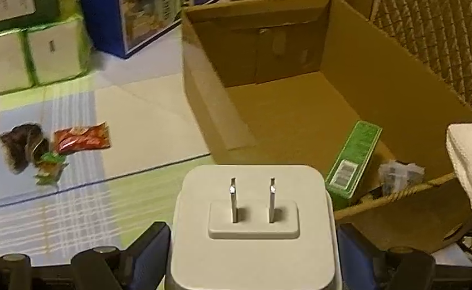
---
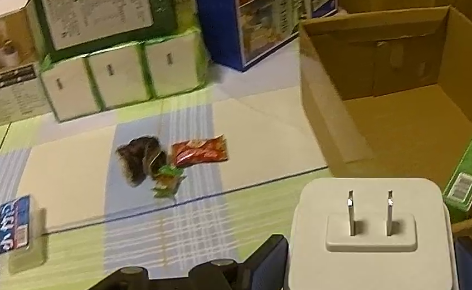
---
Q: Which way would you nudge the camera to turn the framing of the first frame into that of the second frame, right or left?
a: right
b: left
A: b: left
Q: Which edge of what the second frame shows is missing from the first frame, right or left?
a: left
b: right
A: a: left
